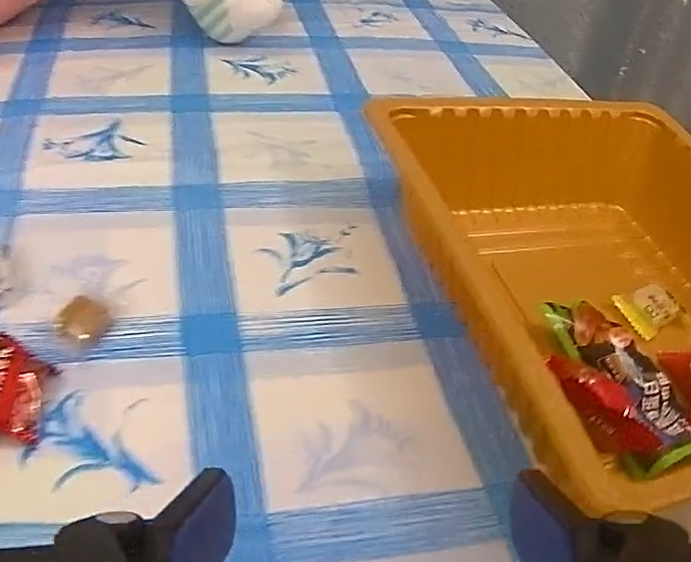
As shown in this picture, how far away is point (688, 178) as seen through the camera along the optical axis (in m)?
0.424

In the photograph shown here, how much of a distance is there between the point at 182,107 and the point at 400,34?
0.241 meters

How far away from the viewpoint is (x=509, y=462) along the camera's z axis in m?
0.309

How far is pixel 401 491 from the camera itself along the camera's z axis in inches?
11.48

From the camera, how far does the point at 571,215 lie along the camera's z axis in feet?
1.505

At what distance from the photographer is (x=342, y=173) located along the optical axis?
45.5 centimetres

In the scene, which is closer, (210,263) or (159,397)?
(159,397)

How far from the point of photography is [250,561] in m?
0.259

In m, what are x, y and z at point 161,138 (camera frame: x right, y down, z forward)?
(-0.116, -0.090, 0.458)

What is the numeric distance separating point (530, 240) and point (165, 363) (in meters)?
0.223

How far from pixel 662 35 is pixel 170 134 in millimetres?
872

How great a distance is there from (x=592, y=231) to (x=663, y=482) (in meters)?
0.246

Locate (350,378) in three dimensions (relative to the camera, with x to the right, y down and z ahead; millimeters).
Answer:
(2, 44, 336)

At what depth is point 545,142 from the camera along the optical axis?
44.0cm

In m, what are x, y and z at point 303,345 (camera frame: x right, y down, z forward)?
(-0.020, 0.030, 0.347)

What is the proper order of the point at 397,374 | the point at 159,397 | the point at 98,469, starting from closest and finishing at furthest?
1. the point at 98,469
2. the point at 159,397
3. the point at 397,374

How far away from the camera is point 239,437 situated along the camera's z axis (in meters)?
0.303

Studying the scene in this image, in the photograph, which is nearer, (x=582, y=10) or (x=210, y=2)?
(x=210, y=2)

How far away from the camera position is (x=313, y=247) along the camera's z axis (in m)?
0.403

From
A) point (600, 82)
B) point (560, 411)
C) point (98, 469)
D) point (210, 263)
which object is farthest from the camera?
point (600, 82)

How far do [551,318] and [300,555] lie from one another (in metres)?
0.168

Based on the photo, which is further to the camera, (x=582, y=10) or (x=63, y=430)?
(x=582, y=10)

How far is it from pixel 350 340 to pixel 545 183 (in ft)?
0.588
